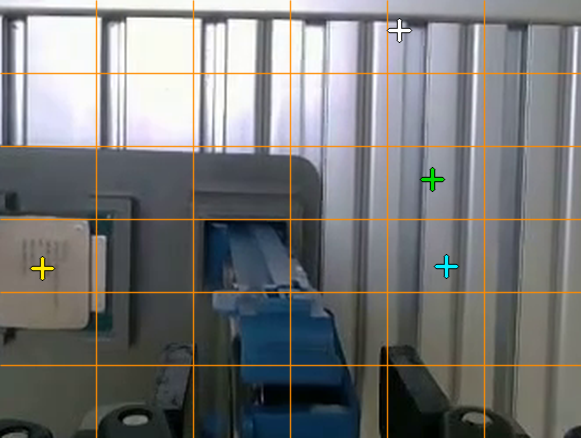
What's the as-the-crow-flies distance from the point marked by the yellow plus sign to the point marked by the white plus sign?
163 mm.
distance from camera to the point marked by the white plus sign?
270 mm.
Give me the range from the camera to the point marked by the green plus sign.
278 mm.
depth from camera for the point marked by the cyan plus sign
284 mm.
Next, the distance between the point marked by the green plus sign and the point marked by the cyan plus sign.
35 mm.
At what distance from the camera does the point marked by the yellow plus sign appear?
249 mm.
